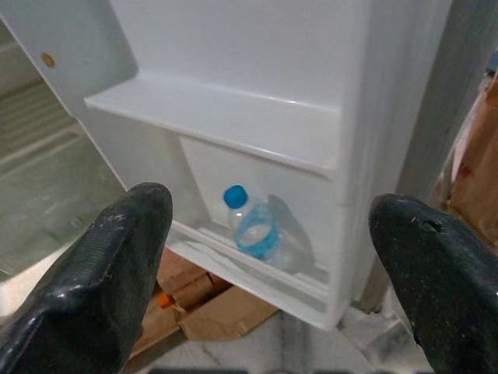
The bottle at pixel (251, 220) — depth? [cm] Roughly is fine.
Looks like 40cm.
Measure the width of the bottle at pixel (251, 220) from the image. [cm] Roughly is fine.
It measures about 6cm.
